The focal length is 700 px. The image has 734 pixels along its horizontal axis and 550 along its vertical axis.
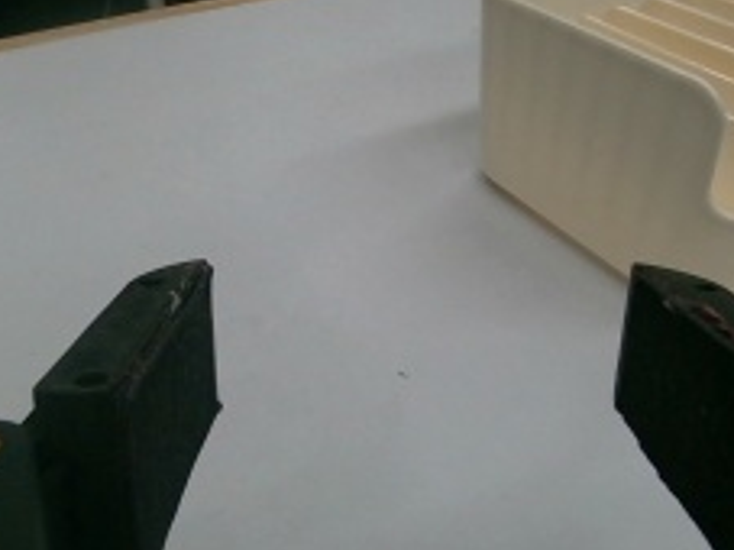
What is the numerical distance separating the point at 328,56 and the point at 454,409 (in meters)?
0.276

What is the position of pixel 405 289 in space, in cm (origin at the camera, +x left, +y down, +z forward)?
(-1.5, 0.6, 27.7)

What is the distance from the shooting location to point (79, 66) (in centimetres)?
42.6

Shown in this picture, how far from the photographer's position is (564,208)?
11.32 inches

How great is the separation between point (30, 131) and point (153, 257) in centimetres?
13.6

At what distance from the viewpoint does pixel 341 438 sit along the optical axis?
0.223 metres

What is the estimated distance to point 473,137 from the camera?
0.362 metres

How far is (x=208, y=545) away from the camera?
0.195 m

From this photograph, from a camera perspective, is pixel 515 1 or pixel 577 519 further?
pixel 515 1

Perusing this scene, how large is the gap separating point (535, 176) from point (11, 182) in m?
0.242

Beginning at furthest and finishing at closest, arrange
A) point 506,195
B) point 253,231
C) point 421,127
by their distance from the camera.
point 421,127
point 506,195
point 253,231

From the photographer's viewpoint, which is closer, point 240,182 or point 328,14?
point 240,182

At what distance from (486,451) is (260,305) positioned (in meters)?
0.102

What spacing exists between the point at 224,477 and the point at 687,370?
15.9 cm

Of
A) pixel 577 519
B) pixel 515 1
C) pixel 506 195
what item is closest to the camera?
pixel 577 519

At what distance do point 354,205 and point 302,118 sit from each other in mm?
84

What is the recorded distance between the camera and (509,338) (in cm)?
25.7

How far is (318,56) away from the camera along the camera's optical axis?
43.5cm

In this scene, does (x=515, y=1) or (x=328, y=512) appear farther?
(x=515, y=1)

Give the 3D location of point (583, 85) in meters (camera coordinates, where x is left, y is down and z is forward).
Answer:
(-0.076, -0.066, 0.246)

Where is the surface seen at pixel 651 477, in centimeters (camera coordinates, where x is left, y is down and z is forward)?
(-8.6, 6.1, 21.3)

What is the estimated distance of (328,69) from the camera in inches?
16.60

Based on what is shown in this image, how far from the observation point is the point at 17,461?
65mm
